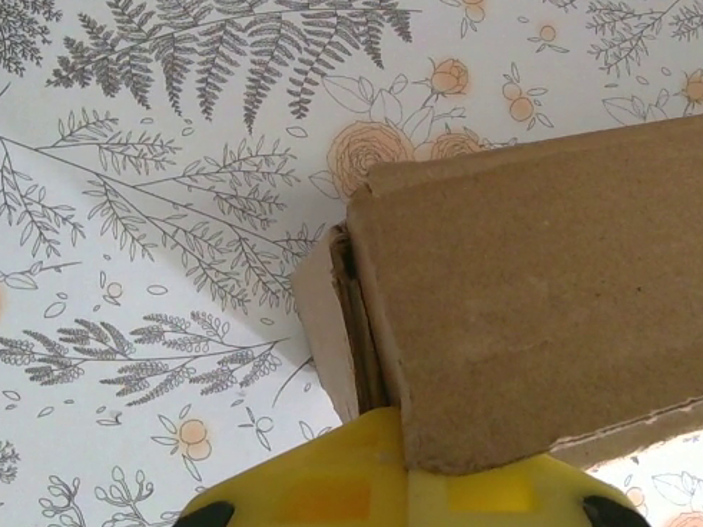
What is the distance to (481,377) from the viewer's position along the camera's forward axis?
7.3 centimetres

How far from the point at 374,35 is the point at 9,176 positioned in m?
0.166

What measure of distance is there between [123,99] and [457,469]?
22.5 centimetres

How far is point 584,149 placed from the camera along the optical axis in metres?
0.093

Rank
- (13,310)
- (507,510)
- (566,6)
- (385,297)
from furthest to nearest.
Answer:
(566,6), (13,310), (385,297), (507,510)

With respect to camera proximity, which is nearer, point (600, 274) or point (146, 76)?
point (600, 274)

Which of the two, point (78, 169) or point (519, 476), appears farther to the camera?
point (78, 169)

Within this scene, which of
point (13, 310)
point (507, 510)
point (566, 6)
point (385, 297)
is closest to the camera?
point (507, 510)

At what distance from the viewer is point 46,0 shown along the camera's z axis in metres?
0.235

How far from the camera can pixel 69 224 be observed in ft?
0.778

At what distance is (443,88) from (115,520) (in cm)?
23.4

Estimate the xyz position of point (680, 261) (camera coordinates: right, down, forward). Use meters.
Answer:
(0.051, 0.000, 0.082)

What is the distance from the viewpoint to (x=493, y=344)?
0.075m

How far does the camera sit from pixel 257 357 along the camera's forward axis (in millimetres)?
247

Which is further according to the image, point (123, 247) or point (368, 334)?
point (123, 247)

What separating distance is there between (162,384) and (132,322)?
2.8cm

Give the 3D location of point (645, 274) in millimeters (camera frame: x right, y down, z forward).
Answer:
(44, 2, 81)

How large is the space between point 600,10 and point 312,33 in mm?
149

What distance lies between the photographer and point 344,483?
6.5 cm

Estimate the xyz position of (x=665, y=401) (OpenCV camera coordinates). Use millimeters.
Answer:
(41, 18, 70)

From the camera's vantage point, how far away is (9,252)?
9.21 inches

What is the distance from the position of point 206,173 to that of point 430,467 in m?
0.201

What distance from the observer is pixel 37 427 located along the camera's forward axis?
23.6 centimetres
